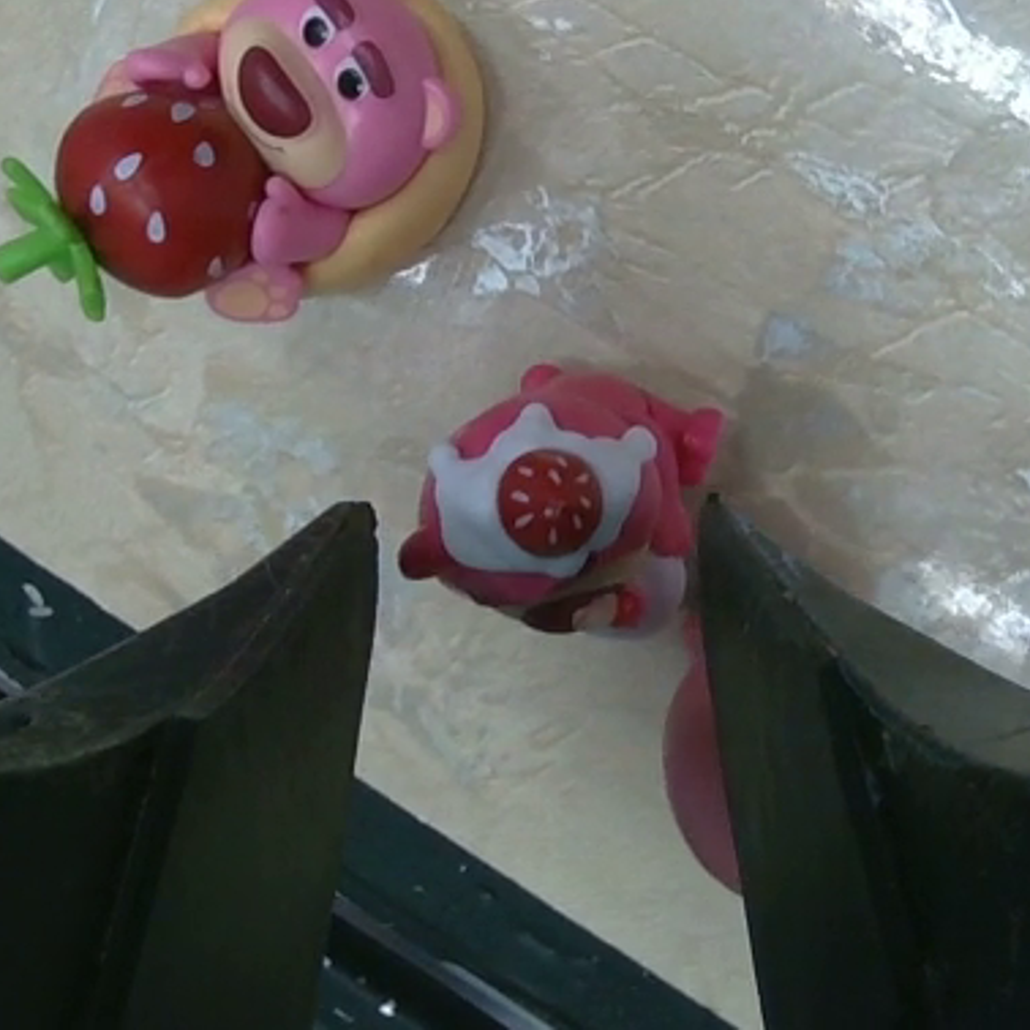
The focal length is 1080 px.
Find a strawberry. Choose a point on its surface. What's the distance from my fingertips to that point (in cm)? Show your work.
Where the fingertips would meet: pixel (531, 522), depth ≈ 14.9 cm
Strawberry: pixel (162, 192), depth ≈ 14.8 cm
Forward = object depth - fingertip depth = 14.8 - 14.9 = -0.1 cm
Right of the fingertips ≈ -5.1 cm
Down from the fingertips ≈ -4.6 cm
Distance = √(forward² + right² + down²) = √((-0.1)² + (-5.1)² + (-4.6)²) = 6.9 cm
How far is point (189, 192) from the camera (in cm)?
15.0
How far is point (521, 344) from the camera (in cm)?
19.5
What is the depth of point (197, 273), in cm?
15.7
